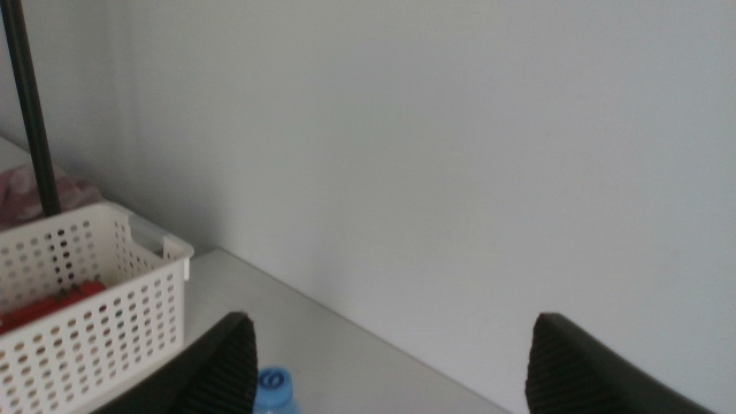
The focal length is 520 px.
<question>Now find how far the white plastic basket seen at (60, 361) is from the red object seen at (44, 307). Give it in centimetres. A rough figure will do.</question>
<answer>17 centimeters</answer>
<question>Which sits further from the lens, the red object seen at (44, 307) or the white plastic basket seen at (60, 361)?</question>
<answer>the red object</answer>
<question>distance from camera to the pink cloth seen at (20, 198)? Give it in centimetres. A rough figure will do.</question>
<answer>81 centimeters</answer>
